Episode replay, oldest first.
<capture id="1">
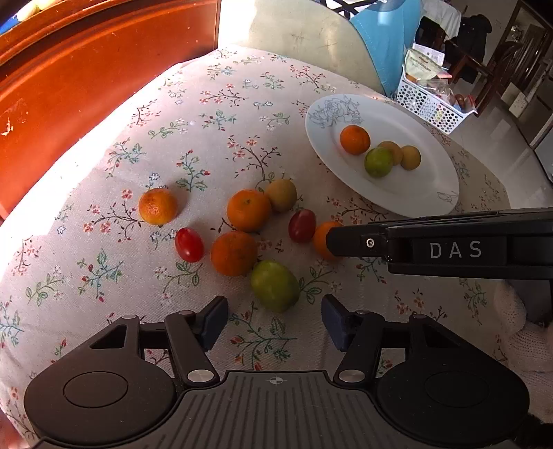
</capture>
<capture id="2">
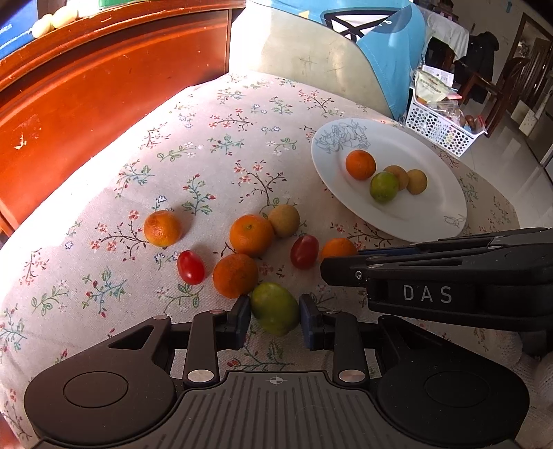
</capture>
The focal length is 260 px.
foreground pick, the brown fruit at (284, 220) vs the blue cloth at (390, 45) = brown fruit
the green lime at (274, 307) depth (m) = 0.143
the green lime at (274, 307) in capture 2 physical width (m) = 0.025
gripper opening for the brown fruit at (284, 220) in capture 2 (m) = 0.024
